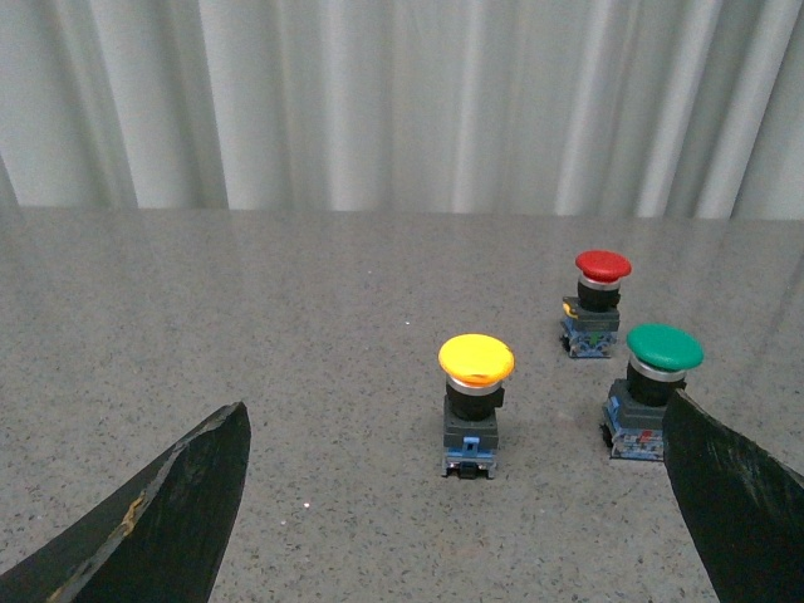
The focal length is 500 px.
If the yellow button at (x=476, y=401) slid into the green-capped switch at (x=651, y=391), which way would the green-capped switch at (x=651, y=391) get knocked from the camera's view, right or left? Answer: Right
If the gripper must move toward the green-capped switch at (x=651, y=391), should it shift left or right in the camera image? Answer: Right
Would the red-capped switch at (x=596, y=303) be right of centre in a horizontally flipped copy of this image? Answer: No
